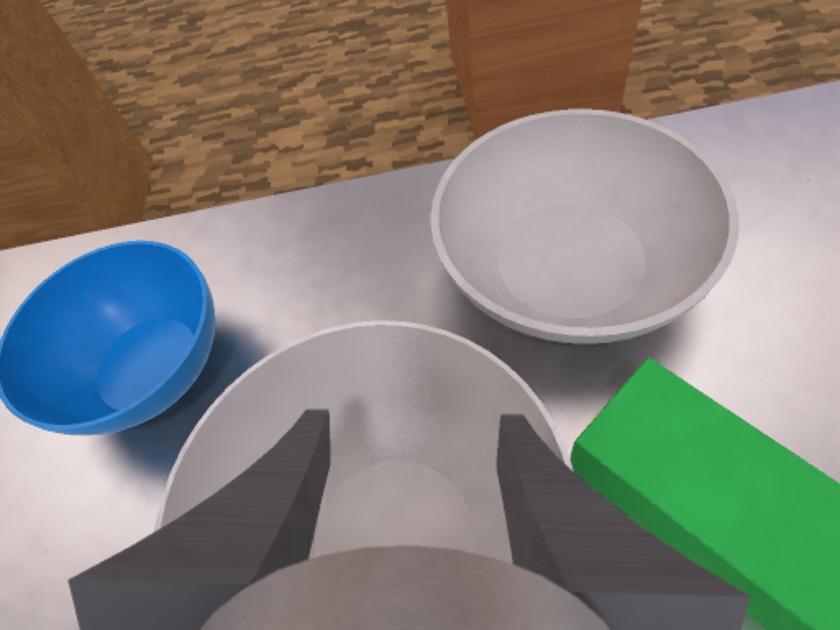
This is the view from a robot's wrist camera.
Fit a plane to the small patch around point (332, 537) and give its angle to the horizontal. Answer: About 0°.
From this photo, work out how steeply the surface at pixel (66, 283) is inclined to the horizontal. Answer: About 81°.
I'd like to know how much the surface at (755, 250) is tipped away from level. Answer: About 0°.
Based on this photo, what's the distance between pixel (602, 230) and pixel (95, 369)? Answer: About 251 millimetres.
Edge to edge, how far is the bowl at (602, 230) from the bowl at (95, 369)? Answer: About 98 millimetres.
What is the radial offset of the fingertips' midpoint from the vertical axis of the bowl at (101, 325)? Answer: About 154 millimetres.
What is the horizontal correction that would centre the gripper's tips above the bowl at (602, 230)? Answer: About 128 millimetres.
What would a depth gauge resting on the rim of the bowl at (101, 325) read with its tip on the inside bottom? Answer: About 35 millimetres.
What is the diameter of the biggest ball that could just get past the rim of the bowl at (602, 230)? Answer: About 118 millimetres.
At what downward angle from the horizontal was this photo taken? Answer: About 57°.
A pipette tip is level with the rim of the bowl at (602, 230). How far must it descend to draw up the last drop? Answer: About 35 millimetres.
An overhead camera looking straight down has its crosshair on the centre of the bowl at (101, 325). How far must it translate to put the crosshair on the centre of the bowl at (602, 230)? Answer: About 206 millimetres.
